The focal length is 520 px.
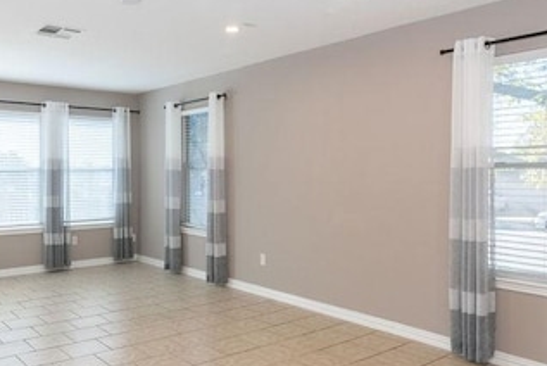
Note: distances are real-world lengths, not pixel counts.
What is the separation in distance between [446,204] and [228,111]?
114 inches

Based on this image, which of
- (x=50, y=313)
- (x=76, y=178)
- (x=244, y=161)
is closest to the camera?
(x=50, y=313)

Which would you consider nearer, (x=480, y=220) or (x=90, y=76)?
(x=480, y=220)

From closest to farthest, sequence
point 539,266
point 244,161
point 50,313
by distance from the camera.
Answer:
1. point 539,266
2. point 50,313
3. point 244,161

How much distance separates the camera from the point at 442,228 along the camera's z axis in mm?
4263

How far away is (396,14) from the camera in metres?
4.21

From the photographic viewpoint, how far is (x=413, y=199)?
4440 millimetres

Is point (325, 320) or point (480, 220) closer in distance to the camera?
point (480, 220)

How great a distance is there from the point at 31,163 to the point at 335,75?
4.26 metres

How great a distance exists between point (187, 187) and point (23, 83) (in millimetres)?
2580

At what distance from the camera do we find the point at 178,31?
445 cm

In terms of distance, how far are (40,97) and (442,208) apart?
525 cm

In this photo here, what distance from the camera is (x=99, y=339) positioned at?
4.14 metres

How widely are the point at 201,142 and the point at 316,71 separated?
215cm

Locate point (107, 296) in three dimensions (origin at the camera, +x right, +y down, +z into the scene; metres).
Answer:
(-1.85, 1.26, 5.55)

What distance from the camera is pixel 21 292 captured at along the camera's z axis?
5574 mm

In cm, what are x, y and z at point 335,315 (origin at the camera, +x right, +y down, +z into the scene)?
(56, 126, 503)

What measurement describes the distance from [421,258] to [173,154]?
3.66 m

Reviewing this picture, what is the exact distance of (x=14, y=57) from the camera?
5.12 m

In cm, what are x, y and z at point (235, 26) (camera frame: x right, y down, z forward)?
(-34, -132, 439)

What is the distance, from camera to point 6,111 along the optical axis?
21.0ft

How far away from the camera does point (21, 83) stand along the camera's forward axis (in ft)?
21.4

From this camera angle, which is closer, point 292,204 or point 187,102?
point 292,204
